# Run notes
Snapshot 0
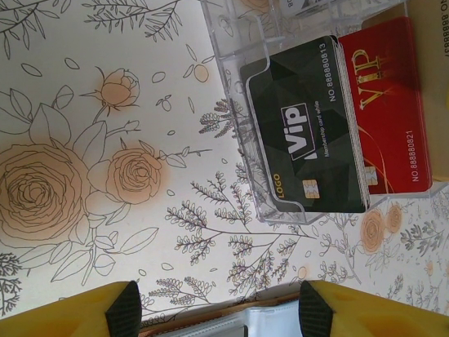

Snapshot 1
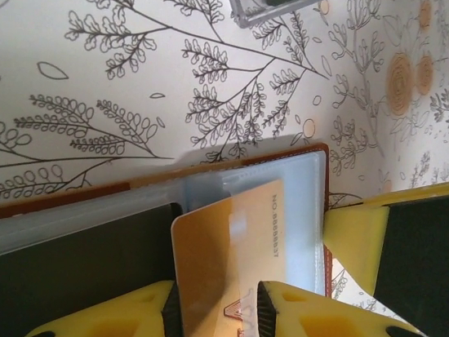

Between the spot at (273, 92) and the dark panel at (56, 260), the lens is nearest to the dark panel at (56, 260).
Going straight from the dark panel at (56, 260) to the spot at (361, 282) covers 11cm.
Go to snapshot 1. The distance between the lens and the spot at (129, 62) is 9cm.
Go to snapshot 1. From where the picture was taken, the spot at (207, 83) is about 11cm away.
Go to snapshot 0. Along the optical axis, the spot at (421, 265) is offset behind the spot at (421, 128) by 18cm.
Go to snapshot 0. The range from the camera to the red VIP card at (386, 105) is 16cm.
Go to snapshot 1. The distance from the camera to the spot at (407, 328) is 6cm.
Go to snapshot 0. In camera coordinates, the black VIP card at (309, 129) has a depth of 17cm.
